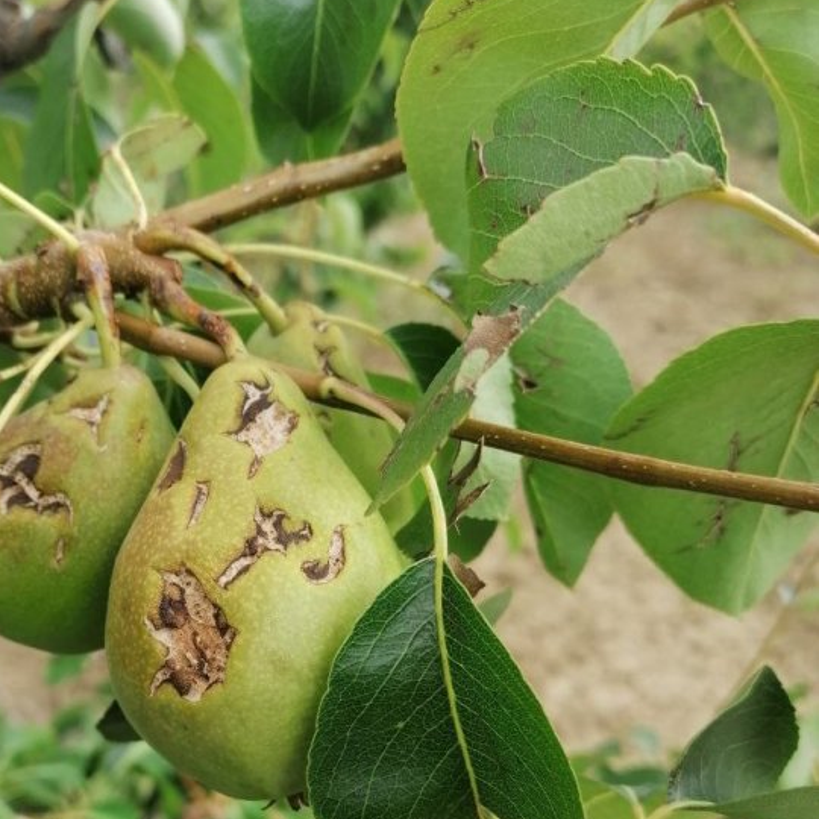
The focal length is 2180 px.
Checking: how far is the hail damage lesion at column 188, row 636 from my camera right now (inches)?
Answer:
I'd estimate 13.6 in.
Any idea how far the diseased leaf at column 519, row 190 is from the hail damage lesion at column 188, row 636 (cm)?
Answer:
Approximately 8.7 cm.
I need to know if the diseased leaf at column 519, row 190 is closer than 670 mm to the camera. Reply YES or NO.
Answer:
YES
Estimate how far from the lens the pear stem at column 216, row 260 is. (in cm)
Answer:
The depth is 38.7 cm.
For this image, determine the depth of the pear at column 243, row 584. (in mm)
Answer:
Depth: 344 mm.
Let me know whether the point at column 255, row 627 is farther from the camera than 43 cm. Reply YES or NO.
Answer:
NO
